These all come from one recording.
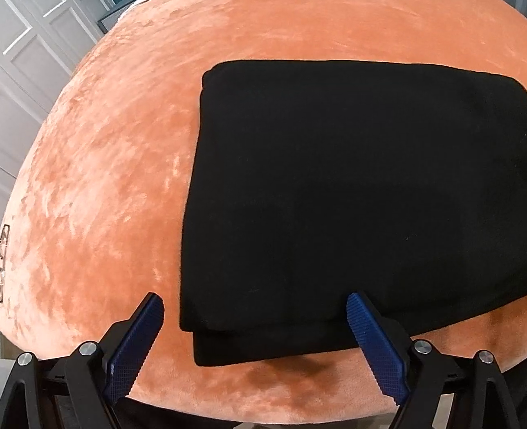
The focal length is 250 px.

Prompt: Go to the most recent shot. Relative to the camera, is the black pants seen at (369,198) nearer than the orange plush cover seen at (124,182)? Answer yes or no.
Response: Yes

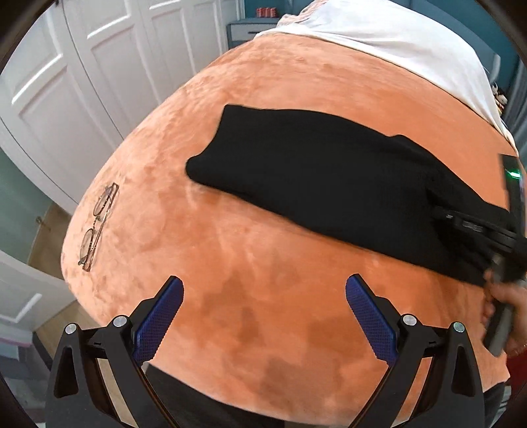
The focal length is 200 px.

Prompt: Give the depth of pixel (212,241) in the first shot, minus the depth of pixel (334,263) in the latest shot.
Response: -0.066 m

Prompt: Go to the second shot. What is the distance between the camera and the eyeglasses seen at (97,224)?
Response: Around 0.230 m

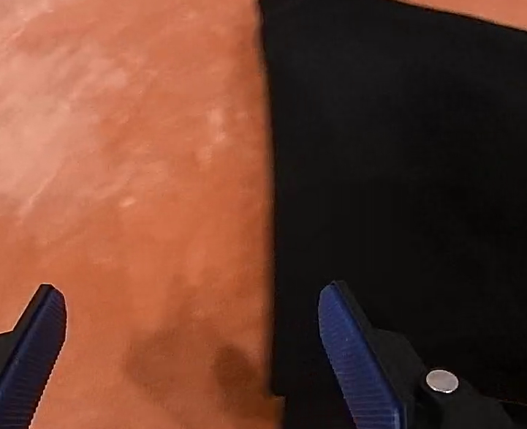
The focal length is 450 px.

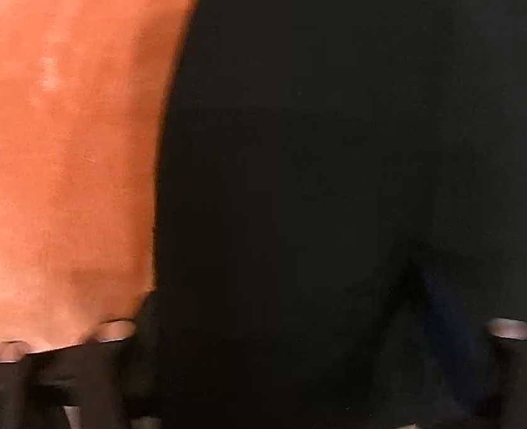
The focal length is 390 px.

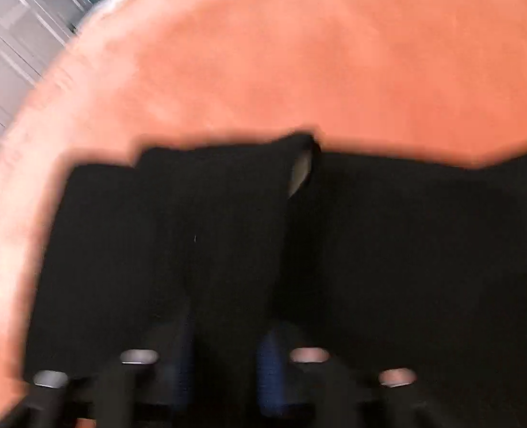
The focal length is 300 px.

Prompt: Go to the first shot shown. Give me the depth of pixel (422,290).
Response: Around 0.110 m

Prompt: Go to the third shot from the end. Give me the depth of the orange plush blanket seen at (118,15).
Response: Around 0.289 m

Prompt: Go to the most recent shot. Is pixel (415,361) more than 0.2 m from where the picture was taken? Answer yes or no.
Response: No

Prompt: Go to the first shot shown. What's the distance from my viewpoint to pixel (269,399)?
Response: Around 0.133 m

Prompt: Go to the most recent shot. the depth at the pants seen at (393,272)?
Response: Around 0.152 m

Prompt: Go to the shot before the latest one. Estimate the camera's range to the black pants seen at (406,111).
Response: Around 0.125 m

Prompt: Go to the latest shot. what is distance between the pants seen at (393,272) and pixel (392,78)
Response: Around 0.180 m

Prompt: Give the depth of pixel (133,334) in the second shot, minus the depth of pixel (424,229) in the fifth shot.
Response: -0.099 m

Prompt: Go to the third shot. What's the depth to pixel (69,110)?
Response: Around 0.253 m

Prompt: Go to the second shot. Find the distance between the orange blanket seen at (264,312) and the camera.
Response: Around 0.187 m

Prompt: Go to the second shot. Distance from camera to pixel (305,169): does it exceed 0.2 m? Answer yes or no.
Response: Yes

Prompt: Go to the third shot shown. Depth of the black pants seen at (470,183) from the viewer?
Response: Around 0.207 m

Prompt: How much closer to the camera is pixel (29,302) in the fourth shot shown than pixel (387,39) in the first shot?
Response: 0.131 m

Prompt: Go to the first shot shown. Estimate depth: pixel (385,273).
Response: Around 0.120 m

